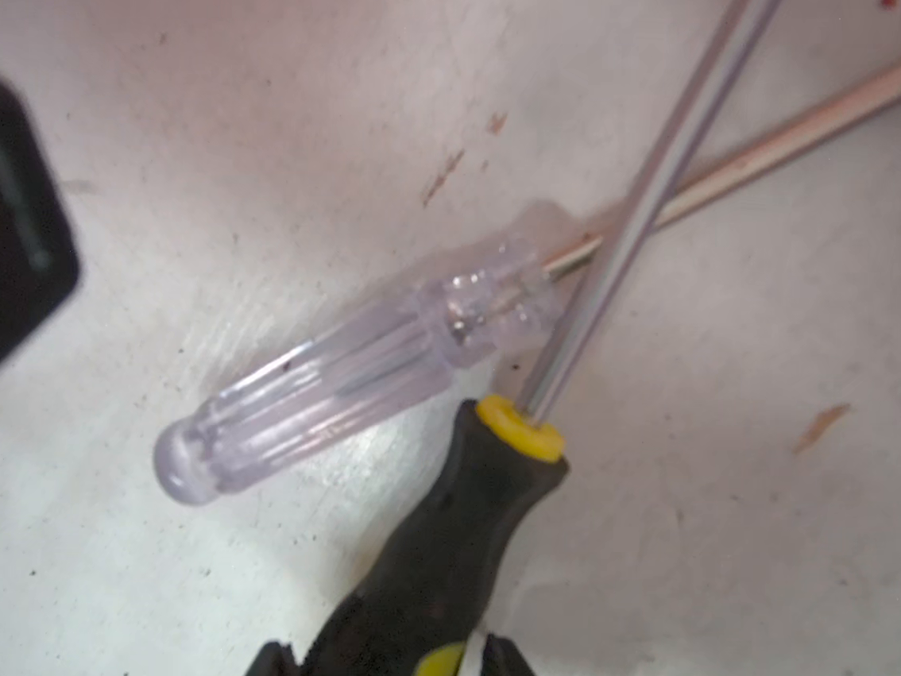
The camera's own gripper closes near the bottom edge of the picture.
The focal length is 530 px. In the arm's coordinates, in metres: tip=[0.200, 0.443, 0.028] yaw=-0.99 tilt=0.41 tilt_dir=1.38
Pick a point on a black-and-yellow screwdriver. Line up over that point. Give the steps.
Black-and-yellow screwdriver: at (402, 657)
Going straight down, the gripper lands at: (372, 671)
Gap right in the picture ≈ 0.006 m
Gap up in the picture ≈ 0.009 m
Picture right, in the arm's axes = (cos(yaw), sin(yaw)) = (cos(-0.99), sin(-0.99)) = (0.549, -0.836)
Picture up, in the arm's axes = (-sin(yaw), cos(yaw)) = (0.836, 0.549)
Move = gap right × picture right + gap up × picture up = 0.006 × (0.549, -0.836) + 0.009 × (0.836, 0.549) = (0.011, 0.000) m
New position = tip + move = (0.200, 0.443) + (0.011, 0.000) = (0.211, 0.443) m
Length of the move = √(0.011² + 0.000²) = 0.011 m
Lined up to begin with (within 0.02 m)? 0.011 < 0.02, so yes
